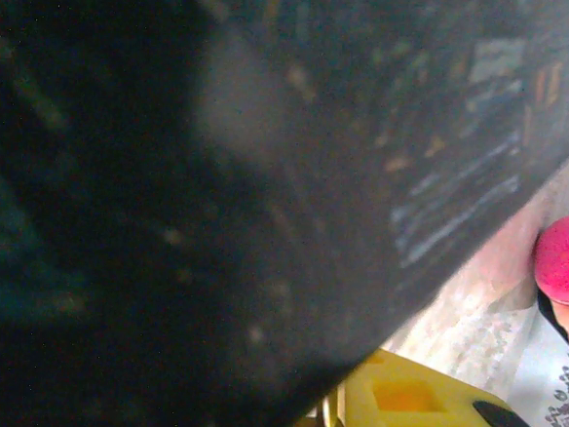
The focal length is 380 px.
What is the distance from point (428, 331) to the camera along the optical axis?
10.34 inches

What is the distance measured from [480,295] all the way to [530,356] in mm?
333

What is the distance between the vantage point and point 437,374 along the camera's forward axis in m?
0.073

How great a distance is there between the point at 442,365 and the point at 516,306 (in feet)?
0.593

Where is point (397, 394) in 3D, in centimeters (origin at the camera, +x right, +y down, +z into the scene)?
(2.1, 3.4, 7.3)

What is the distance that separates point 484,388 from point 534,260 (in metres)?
0.149

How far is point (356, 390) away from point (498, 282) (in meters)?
0.339

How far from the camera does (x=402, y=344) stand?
239mm

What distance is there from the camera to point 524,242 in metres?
0.383

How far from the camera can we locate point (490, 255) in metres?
0.317

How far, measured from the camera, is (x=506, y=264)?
13.97 inches

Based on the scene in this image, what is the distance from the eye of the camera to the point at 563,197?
45.3cm

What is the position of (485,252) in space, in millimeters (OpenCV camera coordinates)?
(159, 31, 307)

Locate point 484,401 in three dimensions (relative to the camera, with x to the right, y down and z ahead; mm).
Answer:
(33, 31, 64)

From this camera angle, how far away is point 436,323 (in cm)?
27.1

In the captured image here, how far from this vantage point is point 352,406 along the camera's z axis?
0.063m

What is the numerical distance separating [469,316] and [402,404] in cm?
27.8

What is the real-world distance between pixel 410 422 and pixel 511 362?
0.507 metres
